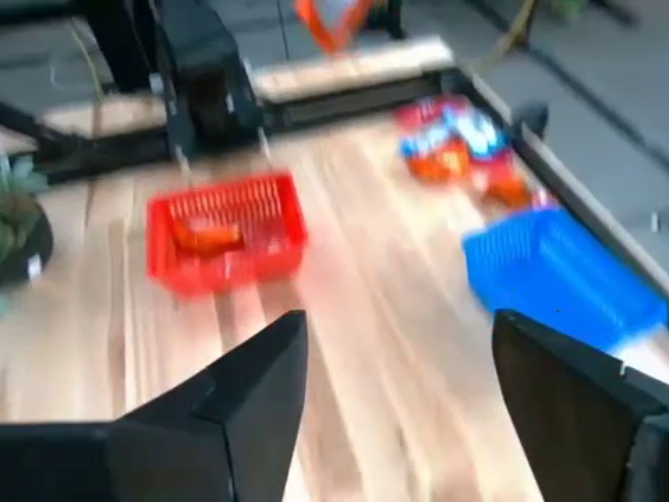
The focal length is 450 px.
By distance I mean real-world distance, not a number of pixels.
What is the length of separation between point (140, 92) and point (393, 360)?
0.60 m

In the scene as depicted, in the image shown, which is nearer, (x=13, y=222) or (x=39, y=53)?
(x=13, y=222)

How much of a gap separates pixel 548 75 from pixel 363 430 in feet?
7.92

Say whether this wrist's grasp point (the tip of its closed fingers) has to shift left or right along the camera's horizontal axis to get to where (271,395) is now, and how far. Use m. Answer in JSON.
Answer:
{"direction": "left", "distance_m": 0.028}

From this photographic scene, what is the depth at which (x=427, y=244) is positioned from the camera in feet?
1.64

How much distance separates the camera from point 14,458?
37 millimetres

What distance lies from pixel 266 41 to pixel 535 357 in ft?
9.27

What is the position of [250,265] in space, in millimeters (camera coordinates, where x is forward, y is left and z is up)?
(457, 83, -15)

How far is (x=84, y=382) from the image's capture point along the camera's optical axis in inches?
16.59

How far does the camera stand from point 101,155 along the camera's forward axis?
584mm

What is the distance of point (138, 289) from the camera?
486mm

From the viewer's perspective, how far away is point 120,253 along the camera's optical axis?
0.52m

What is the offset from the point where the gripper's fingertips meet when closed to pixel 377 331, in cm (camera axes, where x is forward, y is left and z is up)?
(32.7, -2.4, -5.9)

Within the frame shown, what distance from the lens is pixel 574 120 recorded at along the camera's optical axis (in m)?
2.02

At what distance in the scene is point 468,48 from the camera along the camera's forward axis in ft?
8.11

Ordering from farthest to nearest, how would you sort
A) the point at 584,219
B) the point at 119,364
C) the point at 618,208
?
1. the point at 618,208
2. the point at 584,219
3. the point at 119,364

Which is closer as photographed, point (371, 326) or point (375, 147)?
point (371, 326)

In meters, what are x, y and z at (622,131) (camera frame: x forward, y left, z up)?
(1.946, -1.298, 0.538)

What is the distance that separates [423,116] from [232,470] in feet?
2.05

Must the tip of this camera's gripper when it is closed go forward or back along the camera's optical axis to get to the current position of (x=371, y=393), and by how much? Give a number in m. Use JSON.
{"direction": "forward", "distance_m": 0.288}

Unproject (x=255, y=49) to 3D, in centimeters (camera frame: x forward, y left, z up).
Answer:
(253.2, 43.1, 111.4)

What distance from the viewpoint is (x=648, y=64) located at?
7.496 feet

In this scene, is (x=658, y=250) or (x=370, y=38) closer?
(x=658, y=250)

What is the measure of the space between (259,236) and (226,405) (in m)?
0.46

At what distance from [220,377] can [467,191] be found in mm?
518

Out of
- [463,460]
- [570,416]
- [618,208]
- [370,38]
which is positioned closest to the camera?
[570,416]

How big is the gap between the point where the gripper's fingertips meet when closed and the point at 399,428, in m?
0.30
